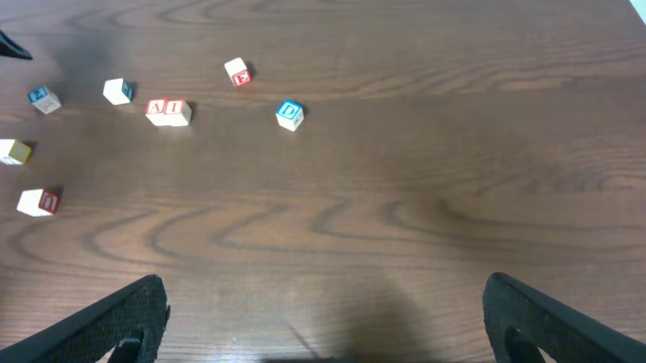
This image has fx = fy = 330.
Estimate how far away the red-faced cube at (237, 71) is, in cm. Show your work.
Real size ≈ 4.3 cm
Opposite edges: (232, 60), (244, 84)
Size in the image = √((244 - 232)² + (84 - 60)²) = 27 px
Depth = focal length × real size / size in the image = 330 × 4.3 / 27 = 52.6 cm
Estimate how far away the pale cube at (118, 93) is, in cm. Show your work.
Real size ≈ 4.2 cm
Opposite edges: (118, 79), (118, 104)
Size in the image = 104 - 79 = 25 px
Depth = focal length × real size / size in the image = 330 × 4.2 / 25 = 55.4 cm
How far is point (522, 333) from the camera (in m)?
0.075
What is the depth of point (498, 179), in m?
0.453
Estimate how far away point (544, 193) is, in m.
0.439
